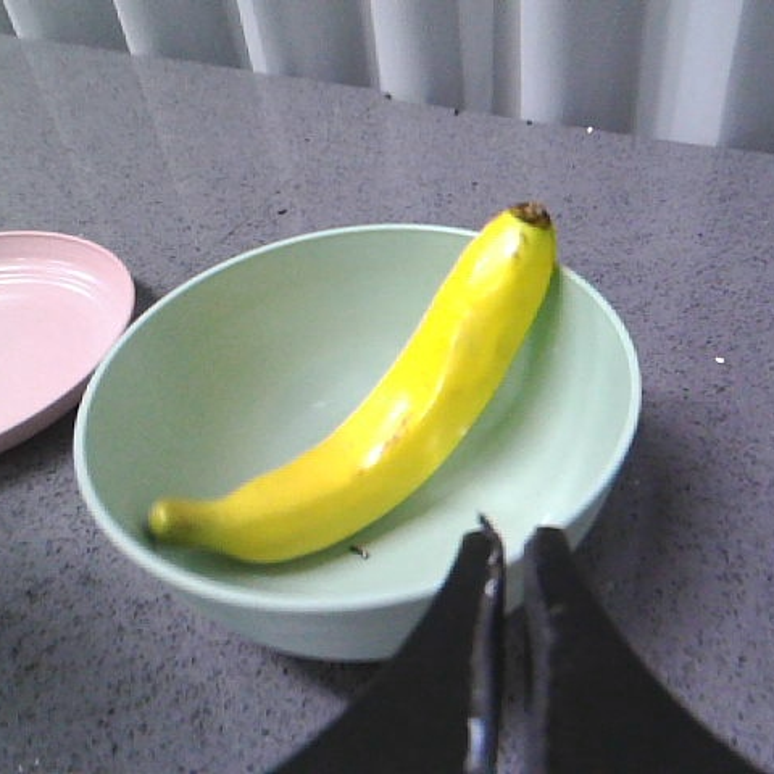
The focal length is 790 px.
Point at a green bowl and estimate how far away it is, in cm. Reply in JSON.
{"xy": [260, 353], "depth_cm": 35.4}
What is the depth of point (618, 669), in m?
0.077
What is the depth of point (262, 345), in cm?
35.3
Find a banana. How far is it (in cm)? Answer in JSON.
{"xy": [302, 507], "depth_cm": 30.7}
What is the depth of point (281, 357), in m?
0.360
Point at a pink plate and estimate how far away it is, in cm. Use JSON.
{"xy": [55, 289], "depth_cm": 47.5}
